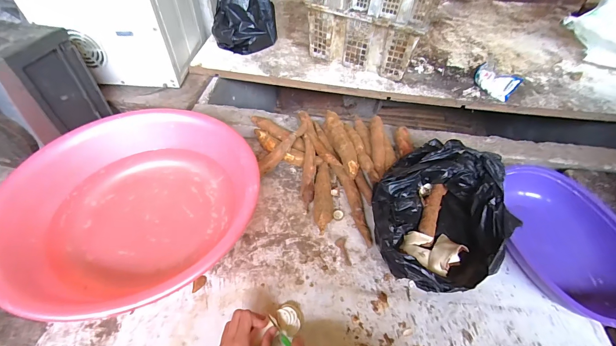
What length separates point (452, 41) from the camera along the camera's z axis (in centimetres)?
105.9

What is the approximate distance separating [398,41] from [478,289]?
613 millimetres

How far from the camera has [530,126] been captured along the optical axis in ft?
4.277

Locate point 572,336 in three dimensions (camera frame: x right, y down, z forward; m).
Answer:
(0.427, 0.263, 0.478)

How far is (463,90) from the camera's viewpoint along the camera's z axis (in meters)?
0.856

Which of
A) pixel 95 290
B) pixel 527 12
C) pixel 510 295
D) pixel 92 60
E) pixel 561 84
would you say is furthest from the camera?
pixel 527 12

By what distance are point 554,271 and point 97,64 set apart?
1.139 meters

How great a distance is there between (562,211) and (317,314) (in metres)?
0.522

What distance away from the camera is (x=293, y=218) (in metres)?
0.607

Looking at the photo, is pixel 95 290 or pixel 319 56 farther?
pixel 319 56

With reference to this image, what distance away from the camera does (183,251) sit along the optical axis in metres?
0.542

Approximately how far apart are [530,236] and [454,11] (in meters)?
1.021

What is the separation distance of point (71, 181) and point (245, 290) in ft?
1.341

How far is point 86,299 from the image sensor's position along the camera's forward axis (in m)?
0.438

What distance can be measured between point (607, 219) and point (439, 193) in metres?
0.282

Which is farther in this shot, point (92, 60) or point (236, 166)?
point (92, 60)

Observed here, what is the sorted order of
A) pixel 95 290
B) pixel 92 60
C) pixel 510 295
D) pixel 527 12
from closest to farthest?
1. pixel 95 290
2. pixel 510 295
3. pixel 92 60
4. pixel 527 12

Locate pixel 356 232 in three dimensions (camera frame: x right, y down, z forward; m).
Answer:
(0.096, 0.119, 0.591)

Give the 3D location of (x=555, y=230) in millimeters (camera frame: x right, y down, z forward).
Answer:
(488, 113, 585)

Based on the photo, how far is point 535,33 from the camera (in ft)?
3.658

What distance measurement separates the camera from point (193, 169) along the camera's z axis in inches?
25.52

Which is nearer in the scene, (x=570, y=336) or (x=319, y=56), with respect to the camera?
(x=570, y=336)

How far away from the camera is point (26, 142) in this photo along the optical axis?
58.4 cm
